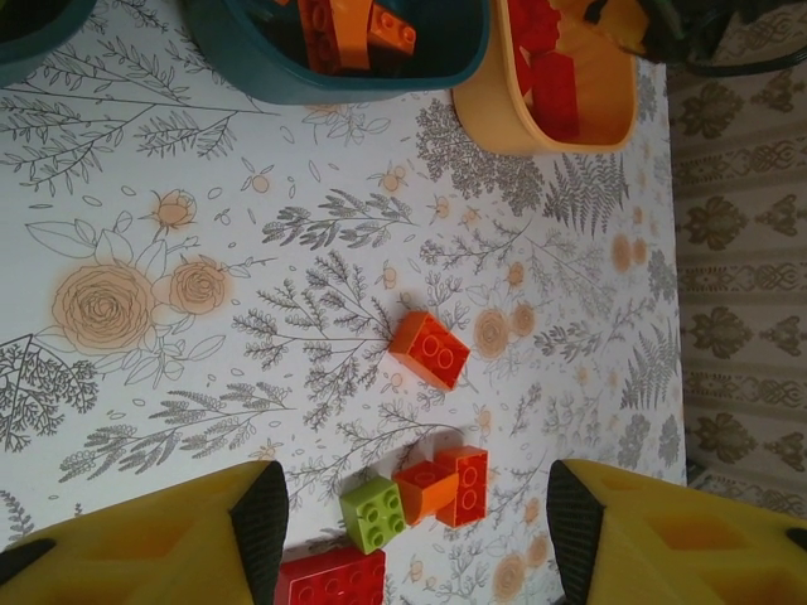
What is the maximum extent of the orange brick at (429, 349)?

About 5.4 centimeters.

how far apart the orange container at (605, 114) and the orange brick at (429, 349)

Looks like 25.4 centimeters.

Does the orange brick at (429, 349) measure less than 6 centimeters from side to side? Write 1 for yes and 0 for no.

1

which of the orange container at (605, 114) and the orange brick at (429, 349) does the camera see from farther away

It's the orange container.

